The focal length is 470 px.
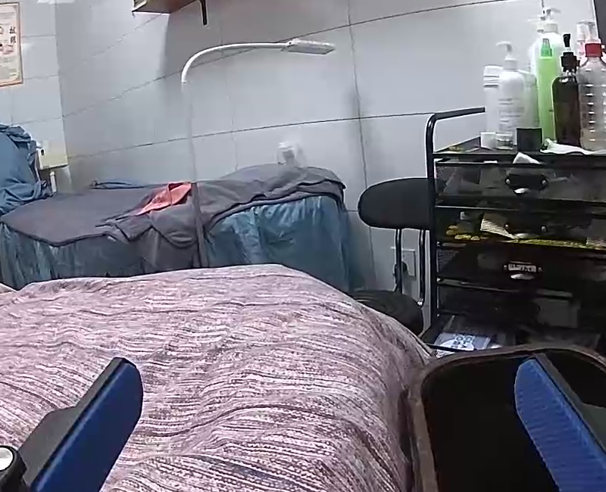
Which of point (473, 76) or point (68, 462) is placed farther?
point (473, 76)

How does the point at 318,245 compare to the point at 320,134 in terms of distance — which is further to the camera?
the point at 320,134

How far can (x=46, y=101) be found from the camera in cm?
269.8

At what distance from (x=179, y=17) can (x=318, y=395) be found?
6.315 feet

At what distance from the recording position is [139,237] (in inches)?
39.94

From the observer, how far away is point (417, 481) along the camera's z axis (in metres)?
0.302

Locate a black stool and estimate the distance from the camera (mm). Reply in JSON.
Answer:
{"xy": [394, 205], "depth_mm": 1167}

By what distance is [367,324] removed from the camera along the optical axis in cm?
45.5

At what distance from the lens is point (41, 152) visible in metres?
2.599

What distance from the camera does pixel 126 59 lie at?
215.2 cm

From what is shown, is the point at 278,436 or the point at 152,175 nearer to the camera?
the point at 278,436

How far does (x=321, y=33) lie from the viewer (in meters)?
1.393

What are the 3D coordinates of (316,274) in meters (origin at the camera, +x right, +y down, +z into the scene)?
(0.035, 0.076, 1.250)

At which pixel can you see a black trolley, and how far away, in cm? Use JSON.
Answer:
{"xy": [526, 228], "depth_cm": 70.4}

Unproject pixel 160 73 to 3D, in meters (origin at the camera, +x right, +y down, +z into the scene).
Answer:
(-0.663, -0.790, 1.979)

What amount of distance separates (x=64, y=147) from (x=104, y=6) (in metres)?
1.085

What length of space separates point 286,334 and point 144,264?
690 mm

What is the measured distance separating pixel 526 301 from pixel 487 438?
0.361 meters

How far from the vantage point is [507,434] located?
45.1 centimetres
